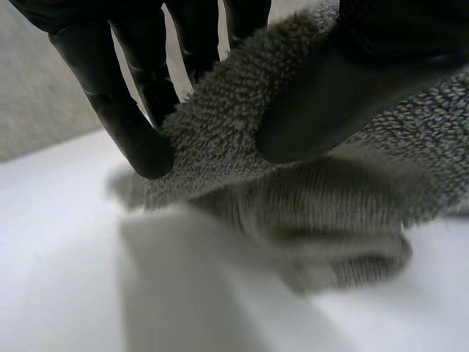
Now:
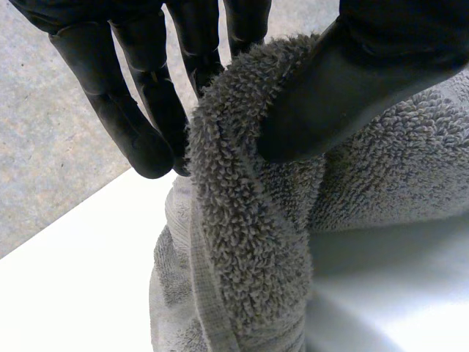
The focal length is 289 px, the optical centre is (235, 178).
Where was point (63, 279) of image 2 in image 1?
[6, 244]
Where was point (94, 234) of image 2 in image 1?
[68, 190]
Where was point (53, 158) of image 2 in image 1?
[42, 75]
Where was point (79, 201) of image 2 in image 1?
[62, 139]
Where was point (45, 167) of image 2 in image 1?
[28, 84]
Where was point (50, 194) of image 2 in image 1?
[27, 121]
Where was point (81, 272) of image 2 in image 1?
[34, 241]
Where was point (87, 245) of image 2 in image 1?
[54, 203]
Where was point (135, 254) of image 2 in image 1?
[113, 238]
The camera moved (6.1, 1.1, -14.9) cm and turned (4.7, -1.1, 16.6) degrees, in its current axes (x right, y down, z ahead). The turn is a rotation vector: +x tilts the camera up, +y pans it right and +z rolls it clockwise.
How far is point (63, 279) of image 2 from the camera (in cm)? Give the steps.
In image 1: (6, 244)
Lens distortion: small
Without the rotation = (6, 244) rotated by (-4.7, 1.1, -16.6) degrees = (40, 332)
Parallax in y = 332 - 279 = 53 px
Pixels from centre = 332 - 178 = 154 px
Depth = (focal length * move down - pixels from centre * move ahead) / parallax = (289 * 1.1 - 154 * (-14.9)) / 53 = (317.9 - (-2294.6)) / 53 = 2612.5 / 53 = 49.3 cm
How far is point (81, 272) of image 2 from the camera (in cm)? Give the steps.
In image 1: (34, 241)
Lens distortion: small
Without the rotation = (34, 241) rotated by (-4.7, 1.1, -16.6) degrees = (66, 321)
Parallax in y = 321 - 272 = 49 px
Pixels from centre = 321 - 178 = 143 px
Depth = (focal length * move down - pixels from centre * move ahead) / parallax = (289 * 1.1 - 143 * (-14.9)) / 49 = (317.9 - (-2130.7)) / 49 = 2448.6 / 49 = 50.0 cm
